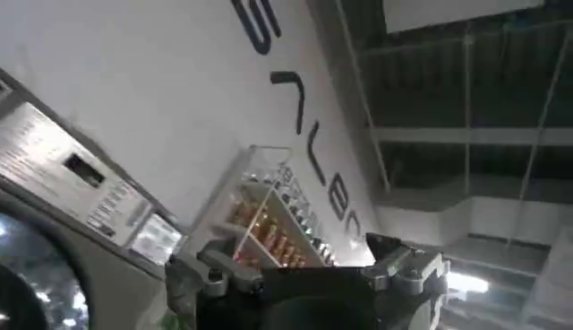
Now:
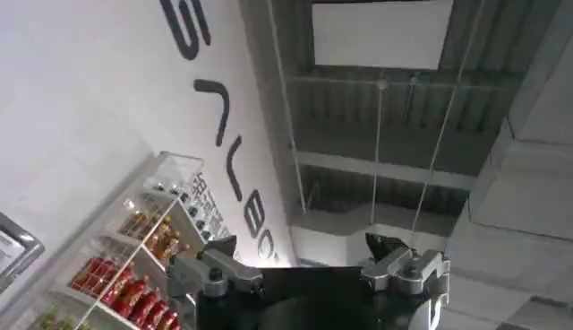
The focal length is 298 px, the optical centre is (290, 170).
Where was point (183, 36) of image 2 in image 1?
[256, 34]
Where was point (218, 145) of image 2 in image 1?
[299, 133]
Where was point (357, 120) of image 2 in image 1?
[439, 86]
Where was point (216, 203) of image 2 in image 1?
[302, 189]
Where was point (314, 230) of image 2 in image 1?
[402, 208]
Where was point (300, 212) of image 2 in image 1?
[383, 191]
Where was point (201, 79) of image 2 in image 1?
[276, 71]
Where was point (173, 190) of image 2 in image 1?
[266, 180]
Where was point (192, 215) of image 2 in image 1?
[286, 202]
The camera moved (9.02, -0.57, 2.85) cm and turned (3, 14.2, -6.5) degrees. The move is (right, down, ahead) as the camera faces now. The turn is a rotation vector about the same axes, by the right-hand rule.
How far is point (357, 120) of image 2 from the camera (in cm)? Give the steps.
Same point in image 1: (439, 86)
Lens distortion: small
Without the rotation = (439, 86) rotated by (-3, -14.2, 6.5) degrees = (361, 121)
Shift in x = 361 - 357 = 4 px, too small to triangulate
Estimated depth ≈ 483.2 cm
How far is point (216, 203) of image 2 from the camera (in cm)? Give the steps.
Same point in image 1: (302, 189)
Lens distortion: small
Without the rotation = (302, 189) rotated by (-3, -14.2, 6.5) degrees = (224, 202)
Shift in x = 224 - 216 = 8 px, too small to triangulate
Estimated depth ≈ 321.4 cm
